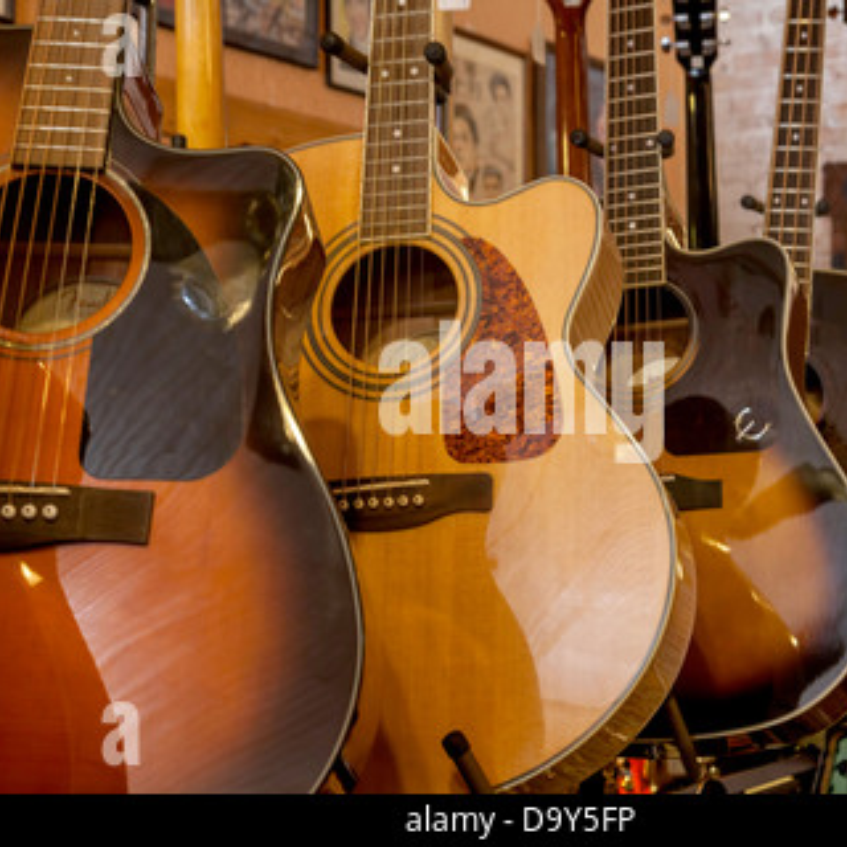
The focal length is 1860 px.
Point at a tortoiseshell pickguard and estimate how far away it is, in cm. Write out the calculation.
Pixel: (525, 353)
Edges: (490, 244), (506, 459)
Size in the image = √((506 - 490)² + (459 - 244)²) = 216 px
Physical size ≈ 18.7 cm
Distance = focal length · physical size / size in the image = 1860 · 18.7 / 216 = 161.0 cm
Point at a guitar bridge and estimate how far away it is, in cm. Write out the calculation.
Pixel: (408, 498)
Edges: (340, 506), (490, 490)
Size in the image = √((490 - 340)² + (506 - 490)²) = 151 px
Physical size ≈ 13.0 cm
Distance = focal length · physical size / size in the image = 1860 · 13.0 / 151 = 160.1 cm
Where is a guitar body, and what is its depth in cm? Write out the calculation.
Pixel: (538, 520)
Edges: (432, 176), (538, 790)
Size in the image = √((538 - 432)² + (790 - 176)²) = 623 px
Physical size ≈ 52.0 cm
Distance = focal length · physical size / size in the image = 1860 · 52.0 / 623 = 155.2 cm
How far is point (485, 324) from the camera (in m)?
1.637
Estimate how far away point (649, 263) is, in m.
1.981
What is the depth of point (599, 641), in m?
1.512
